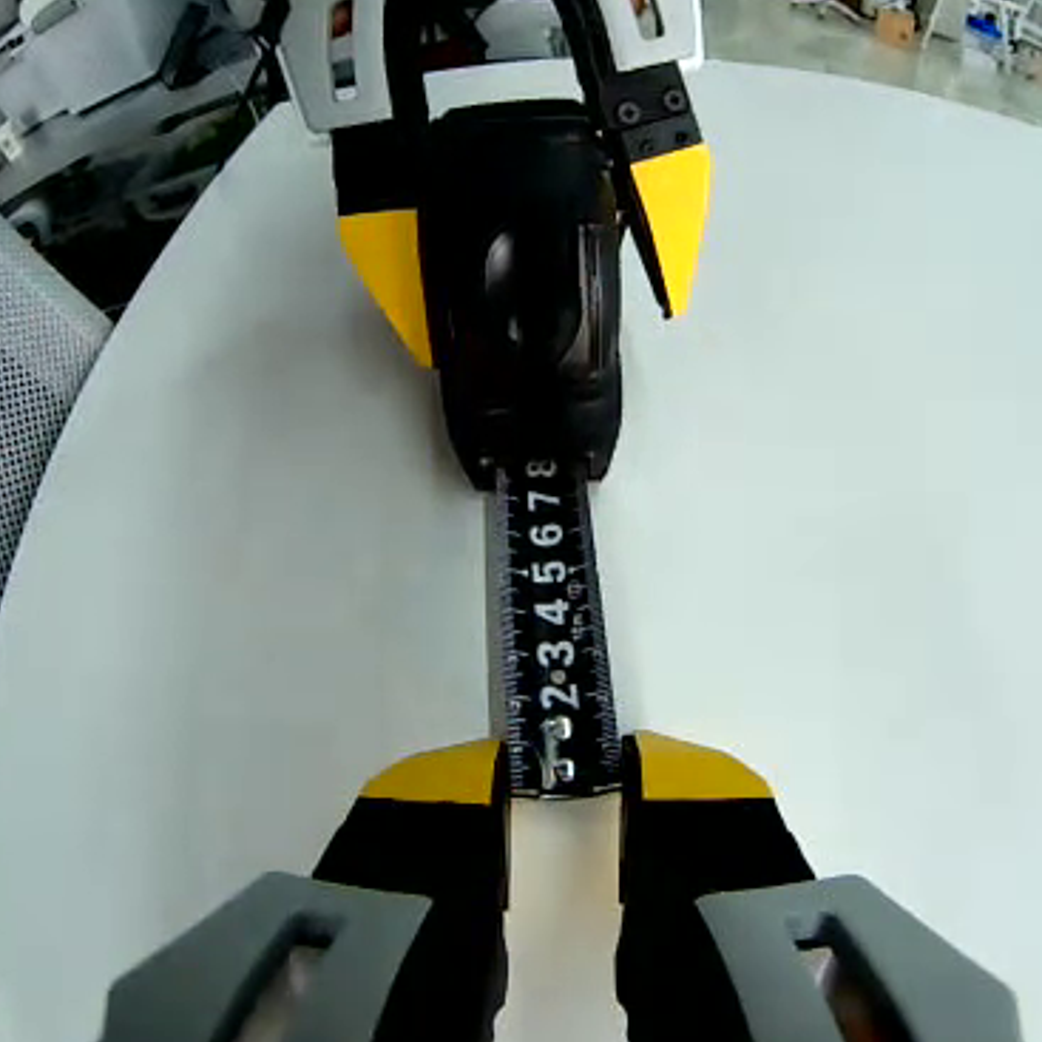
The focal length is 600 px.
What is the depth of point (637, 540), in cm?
15.8
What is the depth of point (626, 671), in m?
0.14
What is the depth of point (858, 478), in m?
0.17
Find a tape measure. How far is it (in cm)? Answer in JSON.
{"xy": [557, 719], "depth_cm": 11.1}
